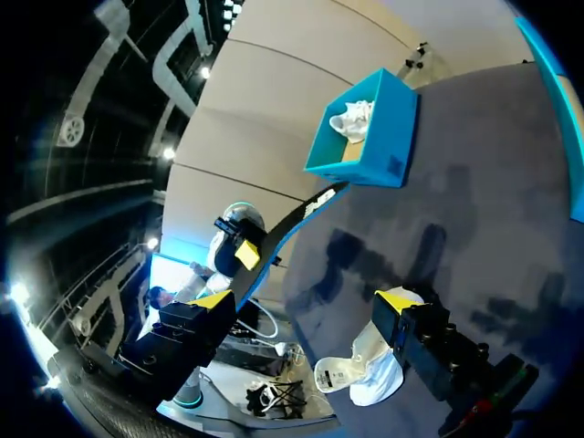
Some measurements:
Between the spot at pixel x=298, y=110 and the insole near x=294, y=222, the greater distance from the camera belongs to the spot at pixel x=298, y=110.
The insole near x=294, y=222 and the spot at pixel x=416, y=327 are 0.191 m apart.
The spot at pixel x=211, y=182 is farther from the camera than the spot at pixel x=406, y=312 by 1.637 m.
